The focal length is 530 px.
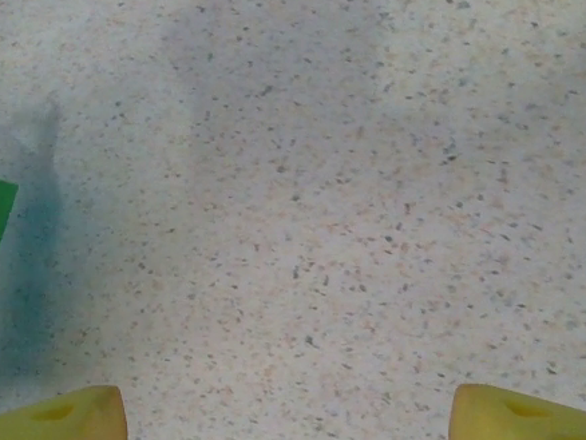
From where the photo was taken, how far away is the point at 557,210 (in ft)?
0.665

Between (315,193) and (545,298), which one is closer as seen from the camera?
(545,298)

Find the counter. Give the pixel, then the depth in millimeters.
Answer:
(384, 186), 236 millimeters

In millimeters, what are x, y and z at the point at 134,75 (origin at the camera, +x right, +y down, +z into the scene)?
(-98, -90, 321)

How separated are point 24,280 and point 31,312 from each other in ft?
0.075

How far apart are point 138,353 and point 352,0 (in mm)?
217

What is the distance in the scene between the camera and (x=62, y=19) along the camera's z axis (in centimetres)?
36.3

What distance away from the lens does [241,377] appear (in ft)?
0.839

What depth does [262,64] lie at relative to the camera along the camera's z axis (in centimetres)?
27.7

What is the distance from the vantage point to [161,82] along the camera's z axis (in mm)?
309

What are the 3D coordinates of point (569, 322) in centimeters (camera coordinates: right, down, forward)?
(10.2, 3.8, 19.5)

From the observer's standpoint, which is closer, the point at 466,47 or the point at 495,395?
the point at 495,395

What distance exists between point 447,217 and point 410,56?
3.01 inches

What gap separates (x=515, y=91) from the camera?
0.216 m

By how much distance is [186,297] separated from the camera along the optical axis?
0.278 metres

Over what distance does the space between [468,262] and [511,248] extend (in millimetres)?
17

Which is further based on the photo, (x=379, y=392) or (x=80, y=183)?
(x=80, y=183)

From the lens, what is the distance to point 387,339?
22.6 centimetres
